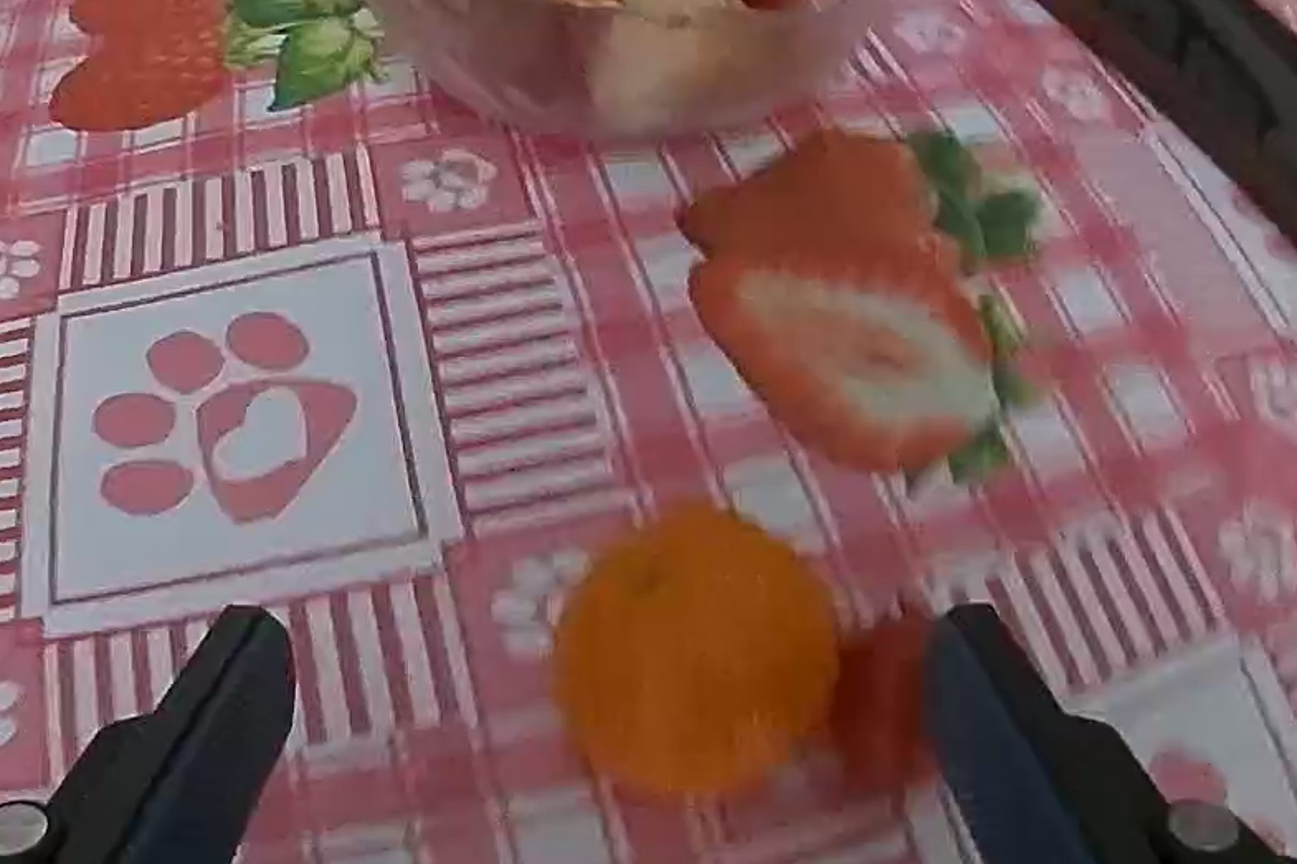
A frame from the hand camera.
On the screen, to get to the loose orange @ <694, 651>, which vertical direction does the dark phone @ <1235, 98> need to take? Down
In the displayed image, does the dark phone @ <1235, 98> lie down or up relative to the small red fruit @ <883, 697>? Up
For the small red fruit @ <883, 697>, the stationary target, which direction must the dark phone @ <1235, 98> be moved horizontally in the image? Left
Taking the loose orange @ <694, 651> as the fixed target, in which direction, right or left, must the dark phone @ <1235, 98> travel within the frame? Left
If the robot picked up the dark phone @ <1235, 98> and carried it to the loose orange @ <694, 651>, would that object end up farther from the camera or closer to it than where it started? Closer
Looking at the small red fruit @ <883, 697>, would the dark phone @ <1235, 98> have to come closer to the camera or go farther from it to end up there? Closer
Quick check: is the loose orange @ <694, 651> narrow enough for fingers that open to 9 cm? True or false? True
